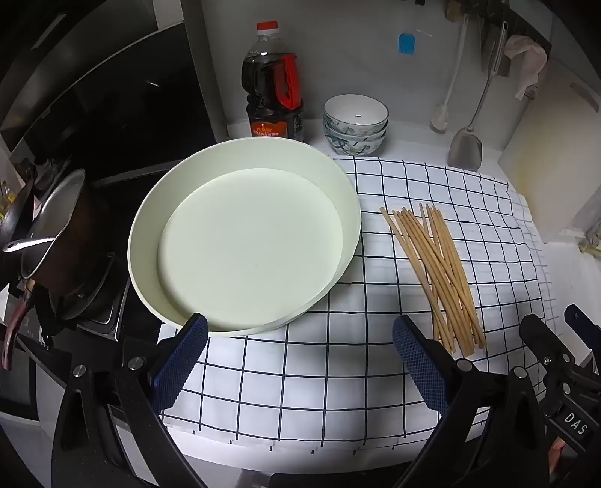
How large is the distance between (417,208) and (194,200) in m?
0.371

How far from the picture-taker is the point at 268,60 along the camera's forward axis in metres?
0.255

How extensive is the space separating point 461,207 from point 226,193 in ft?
1.382

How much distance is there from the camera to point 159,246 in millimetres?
297

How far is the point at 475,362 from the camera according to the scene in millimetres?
222

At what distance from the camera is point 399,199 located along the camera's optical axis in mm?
362

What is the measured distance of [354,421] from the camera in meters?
0.200

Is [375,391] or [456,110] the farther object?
[456,110]

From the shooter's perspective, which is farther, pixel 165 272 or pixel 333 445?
pixel 165 272

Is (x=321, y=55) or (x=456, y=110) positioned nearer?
(x=321, y=55)

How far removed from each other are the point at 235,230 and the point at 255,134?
193 millimetres

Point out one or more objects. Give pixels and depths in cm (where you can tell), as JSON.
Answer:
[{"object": "soy sauce bottle", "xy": [274, 86], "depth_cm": 29.2}, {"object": "pan", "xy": [49, 233]}, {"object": "round white basin", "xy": [244, 240], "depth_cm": 29.7}]

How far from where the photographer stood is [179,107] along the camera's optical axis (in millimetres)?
320

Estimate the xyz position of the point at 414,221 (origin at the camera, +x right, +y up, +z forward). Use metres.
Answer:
(0.179, 0.047, 0.329)

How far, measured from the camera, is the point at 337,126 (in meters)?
0.347

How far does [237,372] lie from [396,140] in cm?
54.5

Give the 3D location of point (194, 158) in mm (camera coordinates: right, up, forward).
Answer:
(-166, 146, 314)

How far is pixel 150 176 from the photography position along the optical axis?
0.424m
